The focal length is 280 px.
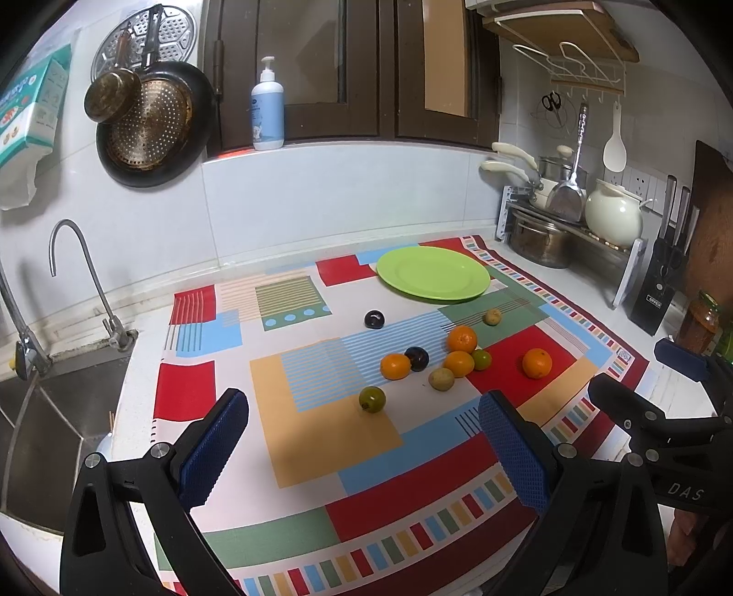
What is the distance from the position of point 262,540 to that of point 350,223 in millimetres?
546

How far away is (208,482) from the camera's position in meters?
0.067

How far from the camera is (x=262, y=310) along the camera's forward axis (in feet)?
1.453

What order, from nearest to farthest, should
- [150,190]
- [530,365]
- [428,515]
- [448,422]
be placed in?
[428,515] < [448,422] < [530,365] < [150,190]

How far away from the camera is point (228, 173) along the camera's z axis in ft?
1.338

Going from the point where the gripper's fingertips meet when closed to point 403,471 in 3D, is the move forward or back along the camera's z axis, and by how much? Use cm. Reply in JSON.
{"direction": "forward", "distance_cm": 9.7}

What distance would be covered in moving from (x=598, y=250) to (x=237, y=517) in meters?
0.955

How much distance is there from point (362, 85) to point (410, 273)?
0.426m

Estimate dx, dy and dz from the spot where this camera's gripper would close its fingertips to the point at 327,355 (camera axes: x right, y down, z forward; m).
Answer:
(-0.046, 0.022, 0.228)

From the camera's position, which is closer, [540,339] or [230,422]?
[230,422]

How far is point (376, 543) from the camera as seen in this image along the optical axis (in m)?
0.169

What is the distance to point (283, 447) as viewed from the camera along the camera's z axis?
0.808 ft

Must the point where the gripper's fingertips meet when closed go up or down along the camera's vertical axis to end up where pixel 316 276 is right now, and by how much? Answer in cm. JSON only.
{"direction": "up", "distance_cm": 10.2}

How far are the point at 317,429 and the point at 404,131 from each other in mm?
623

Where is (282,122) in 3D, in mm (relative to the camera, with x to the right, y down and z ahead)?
(-146, -344, 414)

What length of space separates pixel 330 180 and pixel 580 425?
0.564 metres

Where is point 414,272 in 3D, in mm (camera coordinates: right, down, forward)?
(100, -75, 538)

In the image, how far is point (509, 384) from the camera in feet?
1.011

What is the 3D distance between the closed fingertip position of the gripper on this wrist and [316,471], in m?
0.154

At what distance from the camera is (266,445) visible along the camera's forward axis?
246 millimetres

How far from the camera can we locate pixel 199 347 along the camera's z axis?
0.363 m

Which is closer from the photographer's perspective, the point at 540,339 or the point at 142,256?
the point at 540,339

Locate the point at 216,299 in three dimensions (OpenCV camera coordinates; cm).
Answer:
(-26.7, -2.1, 46.5)

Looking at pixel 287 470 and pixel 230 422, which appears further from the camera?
pixel 287 470

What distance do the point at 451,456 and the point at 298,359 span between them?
0.218 m

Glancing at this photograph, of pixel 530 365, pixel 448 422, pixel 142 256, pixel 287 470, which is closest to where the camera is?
pixel 287 470

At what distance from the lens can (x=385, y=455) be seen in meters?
0.242
